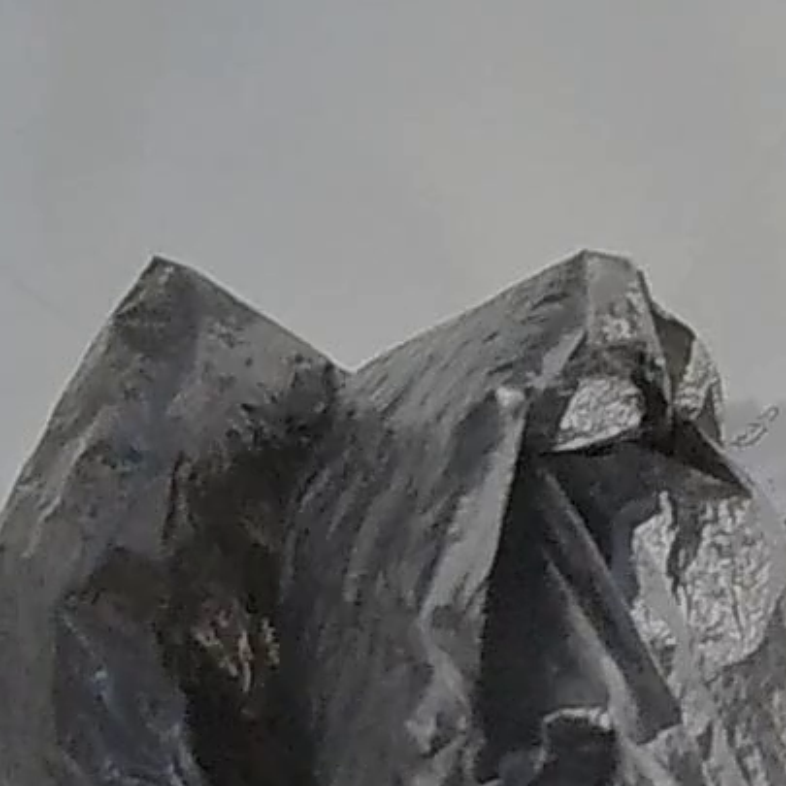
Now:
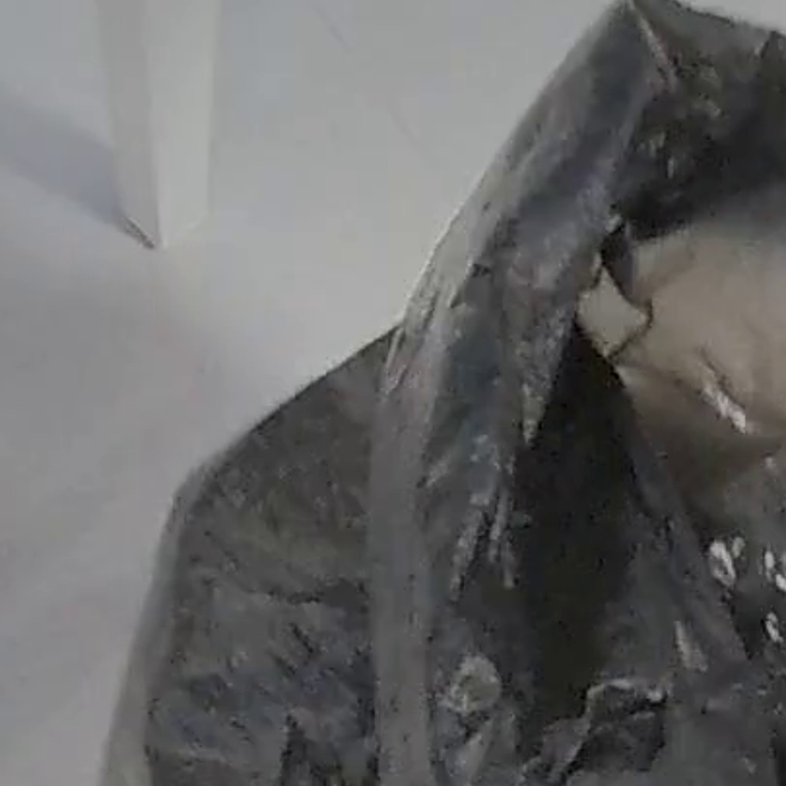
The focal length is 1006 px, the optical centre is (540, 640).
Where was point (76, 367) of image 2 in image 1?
out of view
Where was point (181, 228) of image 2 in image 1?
out of view
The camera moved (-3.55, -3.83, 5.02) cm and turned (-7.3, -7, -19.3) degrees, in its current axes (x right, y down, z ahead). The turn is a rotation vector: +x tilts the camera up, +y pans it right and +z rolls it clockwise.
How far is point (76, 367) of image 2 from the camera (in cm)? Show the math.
In image 1: out of view, so can't triangulate
Estimated depth: about 38.5 cm
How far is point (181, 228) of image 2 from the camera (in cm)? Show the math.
In image 1: out of view, so can't triangulate
Estimated depth: about 38.2 cm
